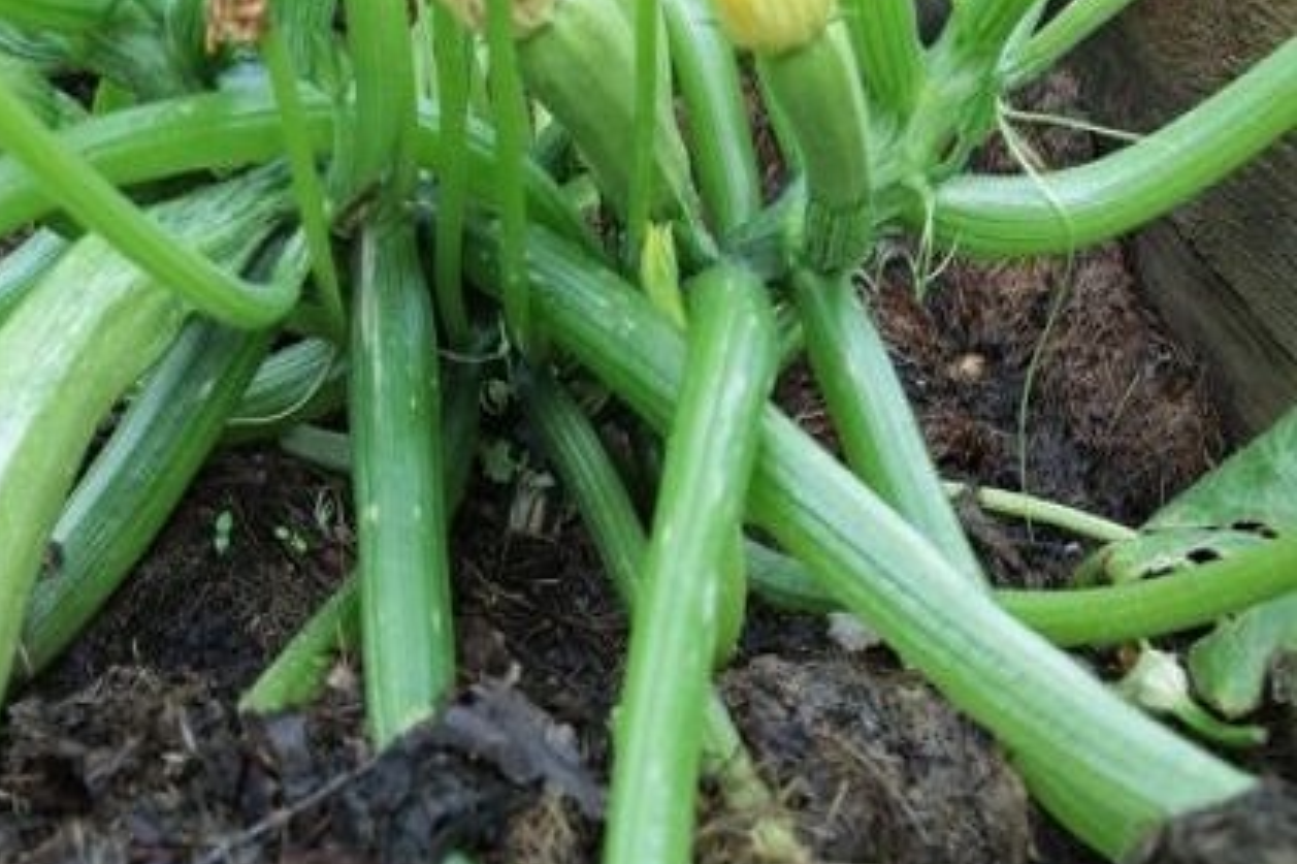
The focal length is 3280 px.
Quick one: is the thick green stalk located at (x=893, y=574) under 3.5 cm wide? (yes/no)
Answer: Yes.
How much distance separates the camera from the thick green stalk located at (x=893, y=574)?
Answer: 84.3 cm from the camera.
